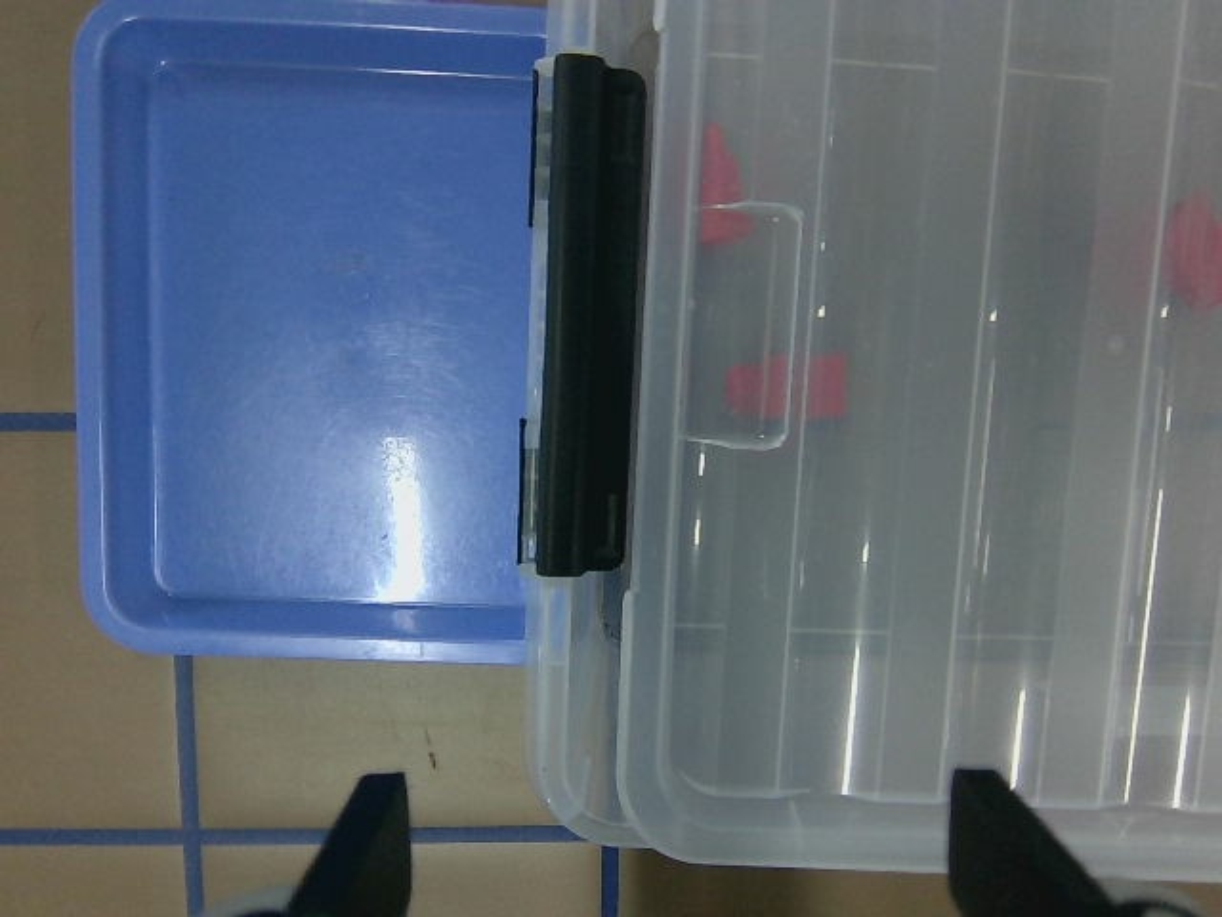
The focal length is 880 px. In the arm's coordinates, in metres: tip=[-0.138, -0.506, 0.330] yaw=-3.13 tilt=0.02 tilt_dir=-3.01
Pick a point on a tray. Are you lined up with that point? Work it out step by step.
Tray: pixel (327, 344)
Going straight down, the gripper lands at: (640, 578)
Error right in the image ≈ -0.157 m
Error up in the image ≈ 0.089 m
Image right, in the arm's axes = (cos(yaw), sin(yaw)) = (cos(-3.13), sin(-3.13)) = (-1.000, -0.012)
Image up, in the arm's axes = (-sin(yaw), cos(yaw)) = (0.012, -1.000)
Move = error right × image right + error up × image up = -0.157 × (-1.000, -0.012) + 0.089 × (0.012, -1.000) = (0.158, -0.087) m
Target = tip + move = (-0.138, -0.506) + (0.158, -0.087) = (0.020, -0.593) m
Length of the move = √(0.158² + (-0.087)²) = 0.180 m
Lined up (within 0.02 m)? 0.180 ≥ 0.02, so no
